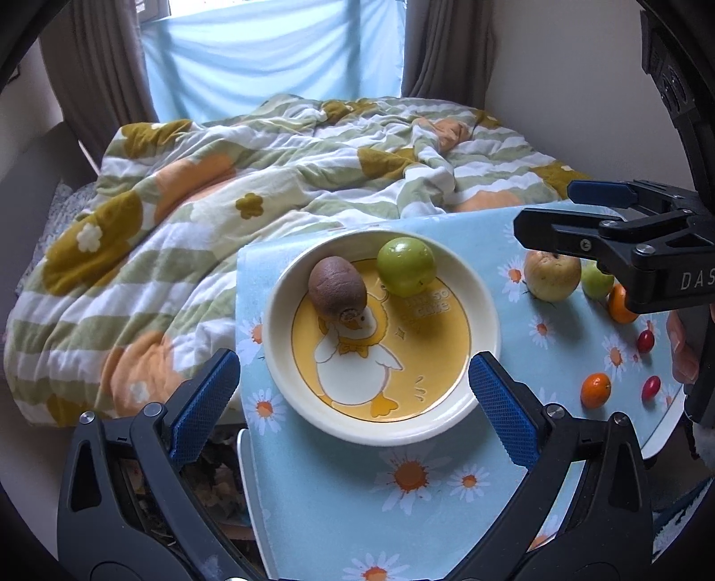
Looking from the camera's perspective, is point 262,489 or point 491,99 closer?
point 262,489

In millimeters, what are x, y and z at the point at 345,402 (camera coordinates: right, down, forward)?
(-10, 108, 218)

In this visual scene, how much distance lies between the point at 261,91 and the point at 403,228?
4.353 feet

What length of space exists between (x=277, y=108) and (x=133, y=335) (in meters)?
1.024

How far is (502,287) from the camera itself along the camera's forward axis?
11.67 inches

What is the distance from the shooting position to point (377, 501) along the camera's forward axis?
0.169m

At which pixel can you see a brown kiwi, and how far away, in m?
(338, 286), 0.241 m

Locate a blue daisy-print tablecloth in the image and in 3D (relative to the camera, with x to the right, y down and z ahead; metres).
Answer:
(322,491), at (-0.028, 0.178, 0.174)

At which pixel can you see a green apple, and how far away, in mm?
(405, 267), 247 mm

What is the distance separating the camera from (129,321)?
0.444m

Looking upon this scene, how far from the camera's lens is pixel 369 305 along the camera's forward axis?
275 mm

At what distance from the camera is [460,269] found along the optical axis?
0.881 feet

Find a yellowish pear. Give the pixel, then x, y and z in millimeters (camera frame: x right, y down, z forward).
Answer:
[552, 275], at (212, 0, 243)

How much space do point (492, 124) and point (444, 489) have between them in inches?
52.95

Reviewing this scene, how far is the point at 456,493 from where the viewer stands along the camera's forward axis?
6.65 inches

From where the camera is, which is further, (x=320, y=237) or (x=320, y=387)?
(x=320, y=237)

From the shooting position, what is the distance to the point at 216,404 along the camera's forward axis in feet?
0.276

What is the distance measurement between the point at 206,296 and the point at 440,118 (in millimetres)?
1108

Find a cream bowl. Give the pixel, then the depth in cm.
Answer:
[453, 298], 27.6 cm

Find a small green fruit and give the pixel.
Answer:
(597, 279)

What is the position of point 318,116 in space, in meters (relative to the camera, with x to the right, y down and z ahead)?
(-0.150, -0.633, 0.964)

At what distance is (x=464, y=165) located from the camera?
2.717 feet
